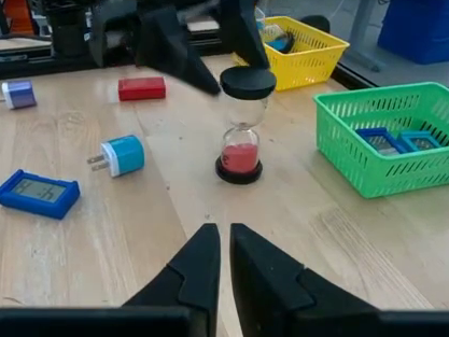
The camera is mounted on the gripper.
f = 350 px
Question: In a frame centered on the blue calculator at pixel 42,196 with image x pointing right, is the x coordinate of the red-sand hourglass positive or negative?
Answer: positive

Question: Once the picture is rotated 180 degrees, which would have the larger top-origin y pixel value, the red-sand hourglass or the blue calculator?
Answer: the red-sand hourglass

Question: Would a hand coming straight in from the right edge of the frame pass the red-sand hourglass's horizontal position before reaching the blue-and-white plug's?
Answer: yes

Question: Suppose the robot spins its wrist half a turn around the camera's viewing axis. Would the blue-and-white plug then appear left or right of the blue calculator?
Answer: left

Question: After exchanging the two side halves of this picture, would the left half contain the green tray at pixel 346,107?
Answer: yes

